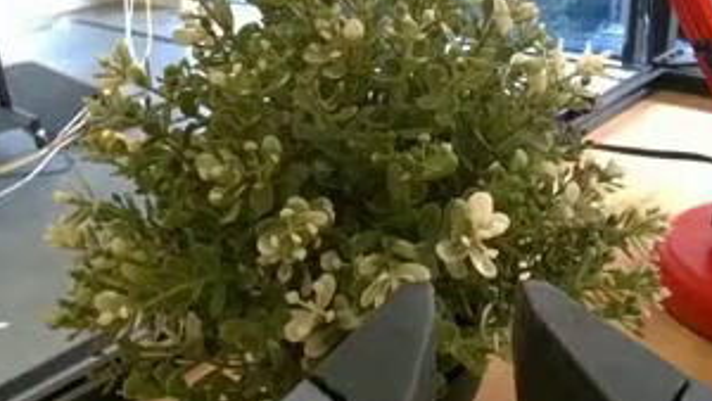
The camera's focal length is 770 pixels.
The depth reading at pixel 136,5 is 4807 mm.
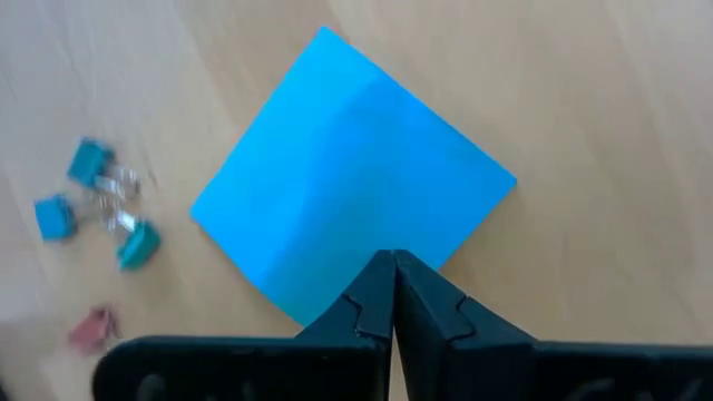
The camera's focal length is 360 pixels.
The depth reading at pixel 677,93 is 85 mm.
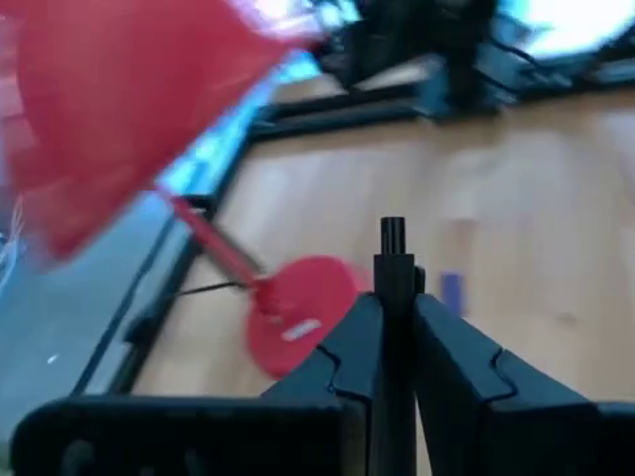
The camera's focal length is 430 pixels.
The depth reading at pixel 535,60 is 560 mm.
